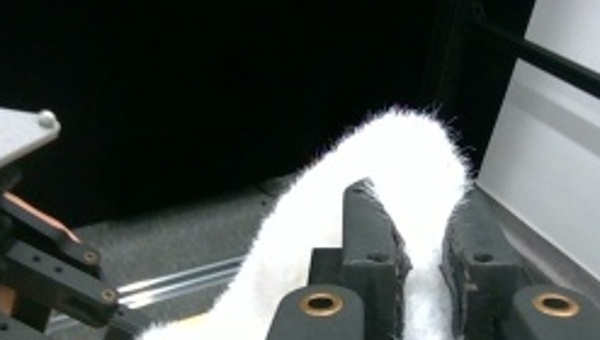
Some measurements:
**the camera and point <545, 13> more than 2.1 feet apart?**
Yep

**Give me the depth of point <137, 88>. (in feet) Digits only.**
4.6

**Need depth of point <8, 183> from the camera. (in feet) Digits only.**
0.7

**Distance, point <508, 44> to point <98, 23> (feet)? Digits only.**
3.1

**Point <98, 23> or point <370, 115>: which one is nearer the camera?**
point <98, 23>

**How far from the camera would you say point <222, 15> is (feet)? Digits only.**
4.5

